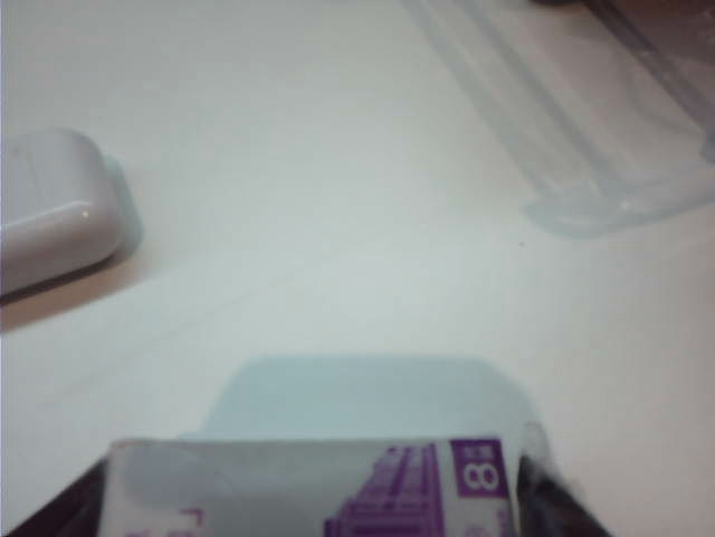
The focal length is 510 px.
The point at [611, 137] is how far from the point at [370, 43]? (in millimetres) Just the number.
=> 100
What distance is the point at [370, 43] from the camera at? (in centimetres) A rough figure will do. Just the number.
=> 21
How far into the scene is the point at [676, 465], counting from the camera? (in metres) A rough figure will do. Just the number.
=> 0.13
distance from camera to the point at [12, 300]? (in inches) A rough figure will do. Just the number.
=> 6
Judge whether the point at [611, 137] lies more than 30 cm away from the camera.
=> No
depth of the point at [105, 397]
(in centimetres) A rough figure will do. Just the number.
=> 13
